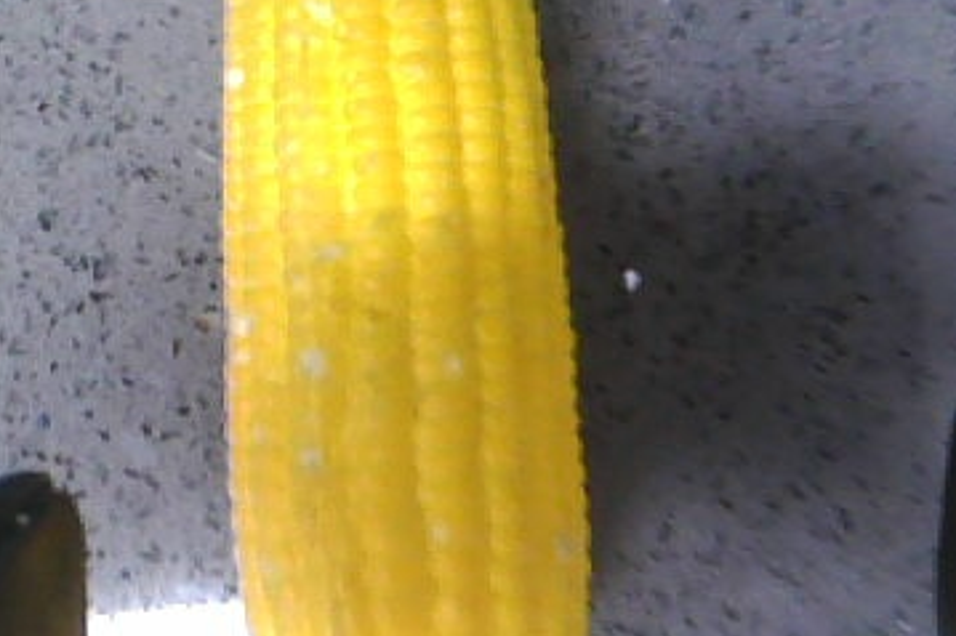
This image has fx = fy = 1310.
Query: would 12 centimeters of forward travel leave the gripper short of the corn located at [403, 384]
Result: no
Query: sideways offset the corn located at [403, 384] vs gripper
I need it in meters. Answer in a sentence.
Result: Relative to the jaws, the side-to-side position of the corn located at [403, 384] is 0.016 meters to the left.
